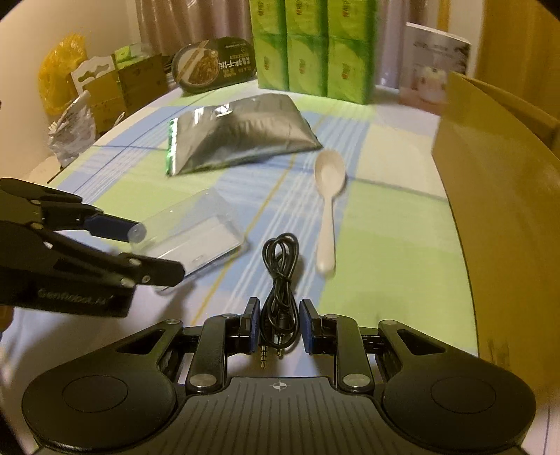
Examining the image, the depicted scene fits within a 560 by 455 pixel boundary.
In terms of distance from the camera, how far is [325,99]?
44.4cm

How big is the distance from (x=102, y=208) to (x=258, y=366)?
0.841ft

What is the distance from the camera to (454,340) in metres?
0.144

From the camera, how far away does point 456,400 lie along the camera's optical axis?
0.042 metres

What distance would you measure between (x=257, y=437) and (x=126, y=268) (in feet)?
0.352

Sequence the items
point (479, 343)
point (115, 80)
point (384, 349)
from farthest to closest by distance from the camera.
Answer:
point (115, 80), point (479, 343), point (384, 349)

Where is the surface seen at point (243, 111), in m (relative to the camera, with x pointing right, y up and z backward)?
(-0.040, 0.147, -0.269)

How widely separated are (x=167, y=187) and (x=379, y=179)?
238 millimetres

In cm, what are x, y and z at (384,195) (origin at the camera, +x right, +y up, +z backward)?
(10.8, 4.8, -25.1)

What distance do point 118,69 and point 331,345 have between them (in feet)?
4.221

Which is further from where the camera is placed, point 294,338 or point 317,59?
point 317,59

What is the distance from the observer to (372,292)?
17.8cm

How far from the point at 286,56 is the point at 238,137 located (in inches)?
11.69

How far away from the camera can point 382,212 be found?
0.764 feet

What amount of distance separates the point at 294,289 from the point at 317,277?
20 mm

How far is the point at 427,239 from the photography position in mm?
209

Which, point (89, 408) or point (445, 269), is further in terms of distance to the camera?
point (445, 269)

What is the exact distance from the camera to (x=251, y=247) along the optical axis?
8.28 inches

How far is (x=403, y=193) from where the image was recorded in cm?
25.2

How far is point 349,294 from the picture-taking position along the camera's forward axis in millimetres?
178

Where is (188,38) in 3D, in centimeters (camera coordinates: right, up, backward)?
(-57.8, 130.5, -123.3)

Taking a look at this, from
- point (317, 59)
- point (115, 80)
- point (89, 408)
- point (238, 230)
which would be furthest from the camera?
point (115, 80)

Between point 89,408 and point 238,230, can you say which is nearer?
point 89,408
